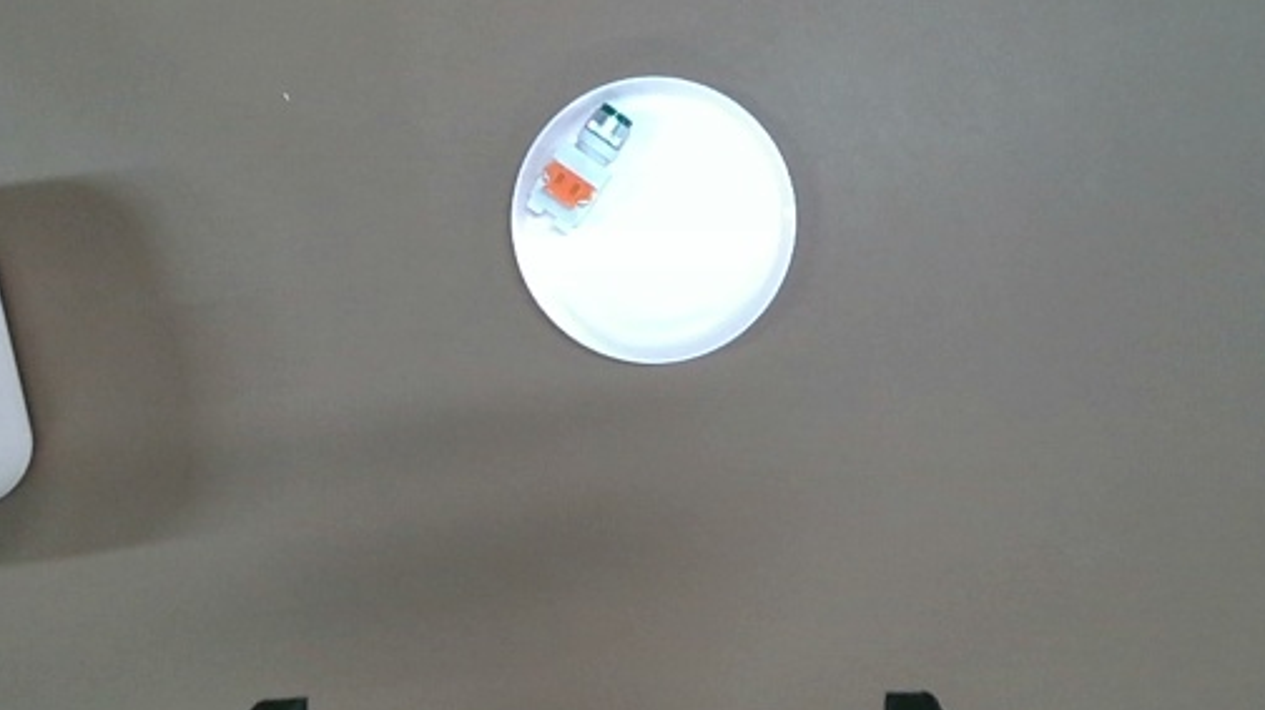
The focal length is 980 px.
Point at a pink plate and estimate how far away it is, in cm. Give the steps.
Location: (696, 254)
Opposite edges: (552, 119), (755, 322)
Span in the image = sqrt((755 - 552)**2 + (322 - 119)**2) = 287 px
Physical span ~ 18.5 cm
Depth = focal length * physical span / span in the image = 980 * 18.5 / 287 = 63.2 cm
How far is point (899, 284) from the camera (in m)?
0.650
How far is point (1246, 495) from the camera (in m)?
0.663
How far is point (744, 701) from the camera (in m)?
0.687
